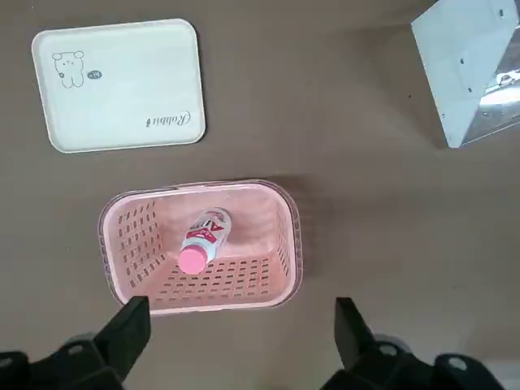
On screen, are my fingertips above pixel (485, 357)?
Yes.

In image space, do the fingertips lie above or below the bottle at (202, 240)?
Below.

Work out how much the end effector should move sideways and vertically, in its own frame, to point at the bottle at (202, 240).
Left: 3.3in; down: 1.9in.

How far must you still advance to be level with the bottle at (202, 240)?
~12.0in.

